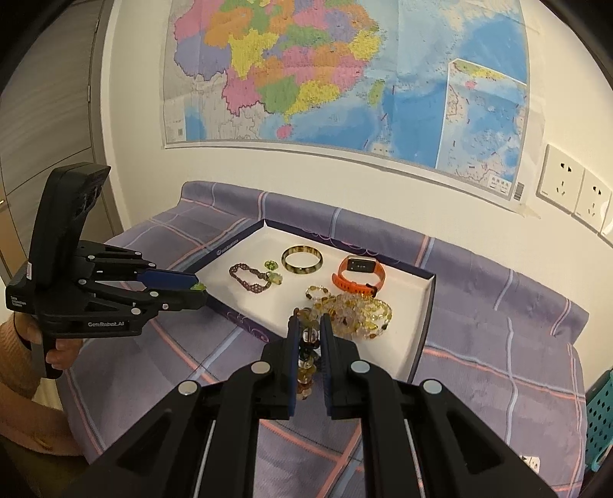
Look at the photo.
the spot at (152, 343) camera depth (cm): 22.5
the spot at (455, 357) camera depth (cm): 21.9
depth at the spot at (366, 262) (cm): 32.6
